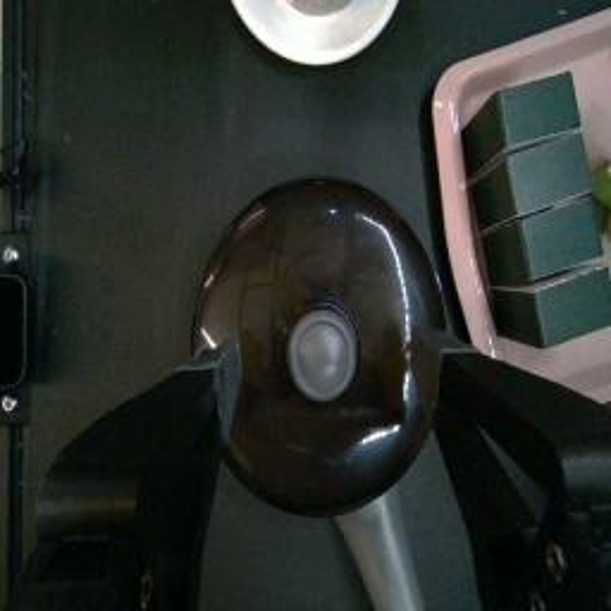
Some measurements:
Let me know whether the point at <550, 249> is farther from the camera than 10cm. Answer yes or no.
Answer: Yes
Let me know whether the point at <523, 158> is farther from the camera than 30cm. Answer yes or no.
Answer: No
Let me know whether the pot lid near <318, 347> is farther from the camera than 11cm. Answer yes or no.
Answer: Yes
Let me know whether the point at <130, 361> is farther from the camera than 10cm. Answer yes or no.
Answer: Yes
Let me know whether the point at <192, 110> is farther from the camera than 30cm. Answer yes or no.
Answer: No
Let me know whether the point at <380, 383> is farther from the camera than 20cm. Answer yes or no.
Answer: No
